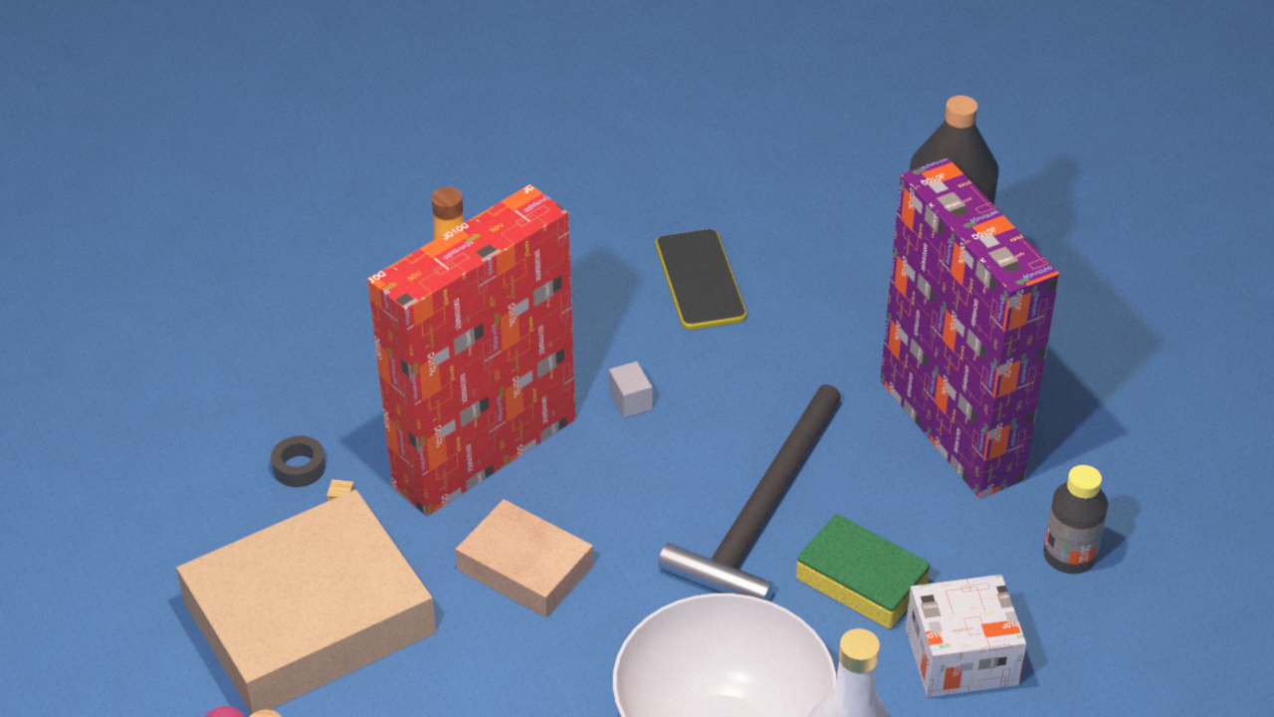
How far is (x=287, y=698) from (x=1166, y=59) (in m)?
1.358

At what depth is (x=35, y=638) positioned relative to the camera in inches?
84.78

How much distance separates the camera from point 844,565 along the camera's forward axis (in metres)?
2.171

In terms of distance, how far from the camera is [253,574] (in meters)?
2.139

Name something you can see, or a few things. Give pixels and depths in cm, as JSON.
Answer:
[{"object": "box", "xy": [306, 601], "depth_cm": 211.5}, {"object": "hammer", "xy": [753, 512], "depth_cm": 222.8}]

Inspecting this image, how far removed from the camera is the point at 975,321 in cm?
215.3

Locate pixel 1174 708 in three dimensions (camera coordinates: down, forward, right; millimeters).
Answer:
(319, 2090, 491)

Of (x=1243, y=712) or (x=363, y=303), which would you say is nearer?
(x=1243, y=712)

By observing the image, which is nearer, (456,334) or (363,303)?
(456,334)

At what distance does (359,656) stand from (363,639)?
0.86 inches

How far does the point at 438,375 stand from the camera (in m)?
2.148

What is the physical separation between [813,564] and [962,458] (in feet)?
0.689

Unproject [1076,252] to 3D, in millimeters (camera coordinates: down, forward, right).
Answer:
(-117, 2531, 486)

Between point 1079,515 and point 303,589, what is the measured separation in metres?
0.728

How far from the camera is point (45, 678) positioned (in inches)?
83.47

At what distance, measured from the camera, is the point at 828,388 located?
92.39 inches

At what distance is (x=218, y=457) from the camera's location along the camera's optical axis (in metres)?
2.317

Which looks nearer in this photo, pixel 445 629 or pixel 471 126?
pixel 445 629
